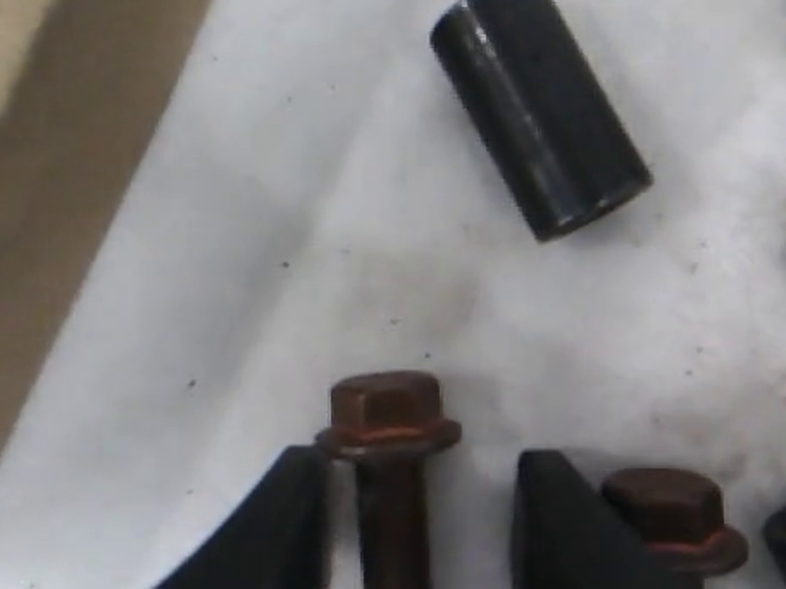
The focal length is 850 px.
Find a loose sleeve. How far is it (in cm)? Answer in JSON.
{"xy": [542, 105], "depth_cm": 11.3}
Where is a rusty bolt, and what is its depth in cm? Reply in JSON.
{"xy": [395, 553], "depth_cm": 11.3}
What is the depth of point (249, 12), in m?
0.134
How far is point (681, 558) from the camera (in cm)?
10.5
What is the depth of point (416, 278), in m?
0.129
